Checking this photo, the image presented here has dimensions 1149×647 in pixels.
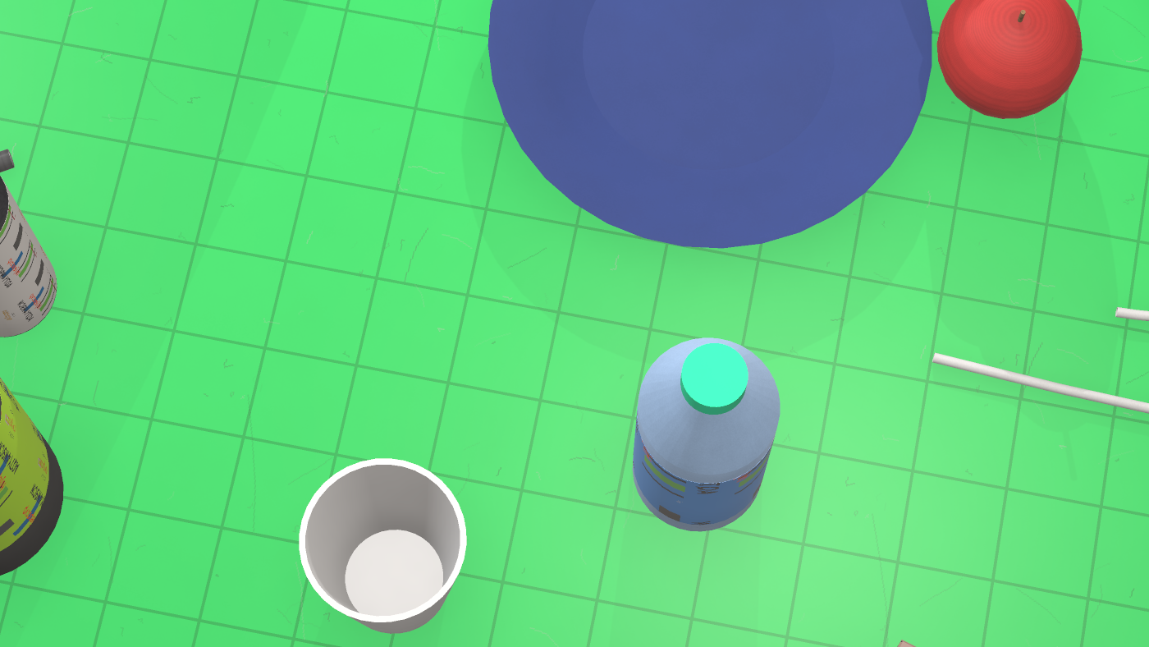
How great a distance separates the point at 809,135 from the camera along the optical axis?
4.619ft

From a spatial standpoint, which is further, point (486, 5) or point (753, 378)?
point (486, 5)

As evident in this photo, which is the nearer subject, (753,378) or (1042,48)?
(753,378)

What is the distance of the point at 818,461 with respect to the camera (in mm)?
1360

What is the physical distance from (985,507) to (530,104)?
31.5 centimetres

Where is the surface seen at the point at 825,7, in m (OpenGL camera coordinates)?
(0.134, 0.169, -1.431)

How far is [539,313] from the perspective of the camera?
54.49 inches

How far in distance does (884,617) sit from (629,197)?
0.830ft

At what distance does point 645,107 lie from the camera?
1.41m

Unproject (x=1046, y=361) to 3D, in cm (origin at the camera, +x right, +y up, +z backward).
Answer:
(24.3, -2.0, -137.7)

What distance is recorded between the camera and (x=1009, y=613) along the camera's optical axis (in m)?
1.34

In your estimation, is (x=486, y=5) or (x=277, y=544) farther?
(x=486, y=5)

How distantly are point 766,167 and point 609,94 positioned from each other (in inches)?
3.63

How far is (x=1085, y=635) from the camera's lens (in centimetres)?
133.4

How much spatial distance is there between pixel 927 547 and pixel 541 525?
19.6 centimetres

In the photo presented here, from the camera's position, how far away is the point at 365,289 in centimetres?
138.8

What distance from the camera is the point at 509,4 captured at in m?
1.41
